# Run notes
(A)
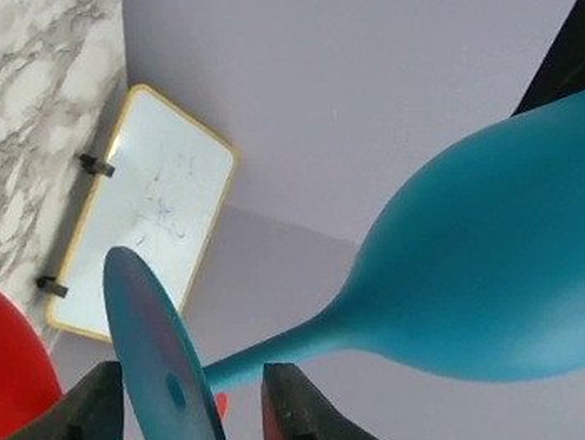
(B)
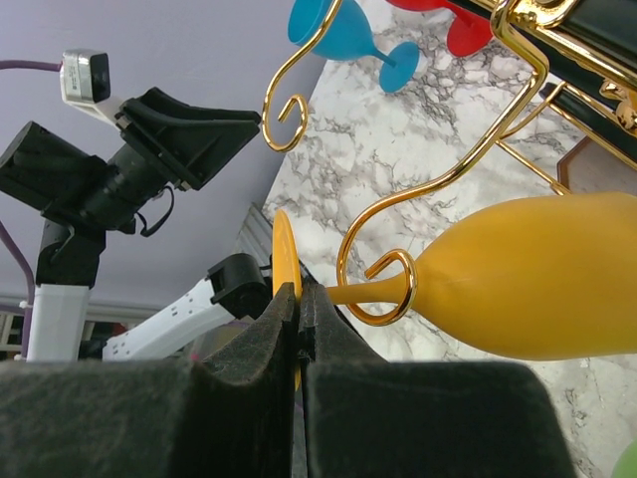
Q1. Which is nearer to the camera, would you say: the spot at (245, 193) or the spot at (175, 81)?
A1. spot at (175, 81)

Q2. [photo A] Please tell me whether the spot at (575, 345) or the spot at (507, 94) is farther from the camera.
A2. spot at (507, 94)

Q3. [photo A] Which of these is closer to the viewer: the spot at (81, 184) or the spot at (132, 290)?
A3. spot at (132, 290)

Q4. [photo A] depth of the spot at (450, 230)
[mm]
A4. 174

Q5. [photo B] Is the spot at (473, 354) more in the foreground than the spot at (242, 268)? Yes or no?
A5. yes

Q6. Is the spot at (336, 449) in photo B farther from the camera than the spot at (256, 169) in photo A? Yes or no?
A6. no

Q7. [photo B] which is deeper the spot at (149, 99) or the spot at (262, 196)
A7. spot at (262, 196)

